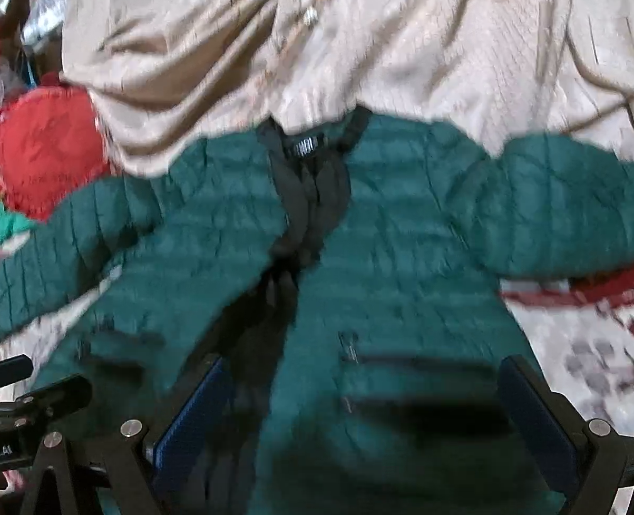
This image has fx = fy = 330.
Please report the distance between the lens and the spot at pixel <78, 246>. Measure in mm. Just the number. -> 373
Compute the norm of the vector from the spot at pixel <420, 447> to the spot at pixel <380, 452>. Measure in mm. Just the number. -> 24
Where along the depth axis is the spot at pixel <420, 447>, counting from the camera (mm)? Just the number. -> 161
Tell me: the spot at pixel <374, 281> or the spot at pixel <360, 96>, which is nearer the camera? -> spot at pixel <374, 281>
Estimate the true distance between the spot at pixel <360, 96> and the spot at pixel <148, 318>. Measure in mm. Just the number. -> 422
Next, the distance between the spot at pixel <374, 281> and the spot at pixel <78, 246>. Measure in mm. Just the number. -> 405
From where the camera stands, is the spot at pixel <380, 452> or the spot at pixel <545, 422> closer? -> spot at pixel <545, 422>
Would the spot at pixel <148, 318> be more than 600 mm from the camera in this shot? -> No
